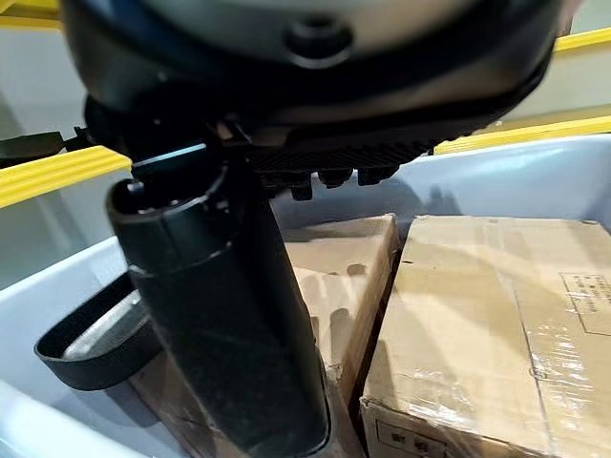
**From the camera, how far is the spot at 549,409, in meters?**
0.156

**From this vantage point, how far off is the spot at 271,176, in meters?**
0.094

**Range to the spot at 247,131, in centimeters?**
5.9

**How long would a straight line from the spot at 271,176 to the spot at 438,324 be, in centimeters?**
19.4

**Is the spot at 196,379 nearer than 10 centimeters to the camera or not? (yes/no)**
Yes.

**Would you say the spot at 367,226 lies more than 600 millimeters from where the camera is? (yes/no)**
No.

